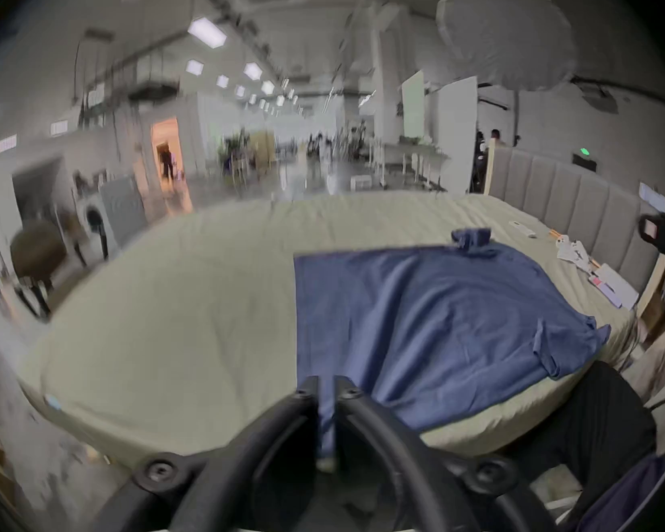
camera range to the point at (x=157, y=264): 0.555 meters
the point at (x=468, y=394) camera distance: 0.226 meters
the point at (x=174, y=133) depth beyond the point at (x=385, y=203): 4.221 meters
